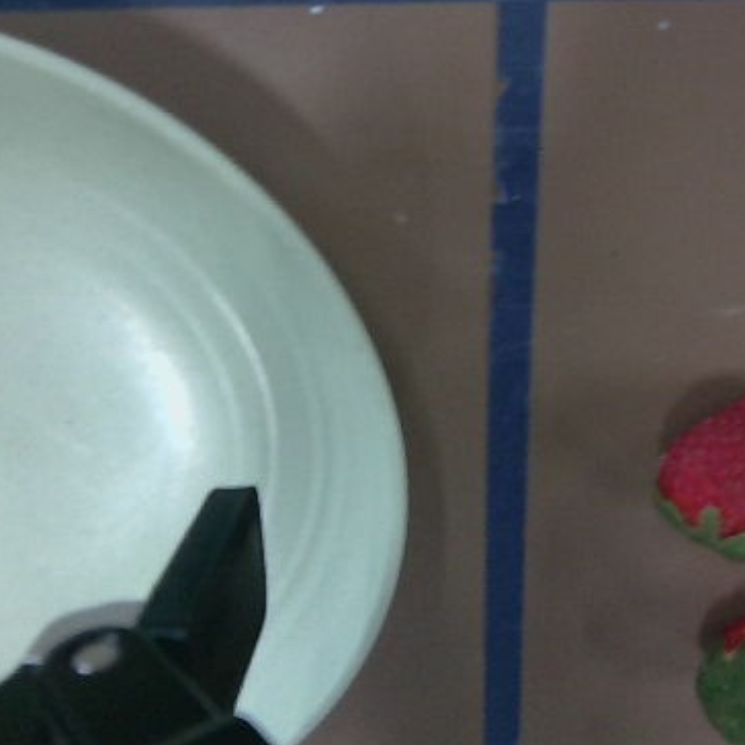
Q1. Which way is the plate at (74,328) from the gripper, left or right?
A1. left

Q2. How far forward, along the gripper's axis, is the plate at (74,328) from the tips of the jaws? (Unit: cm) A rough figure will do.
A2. about 5cm

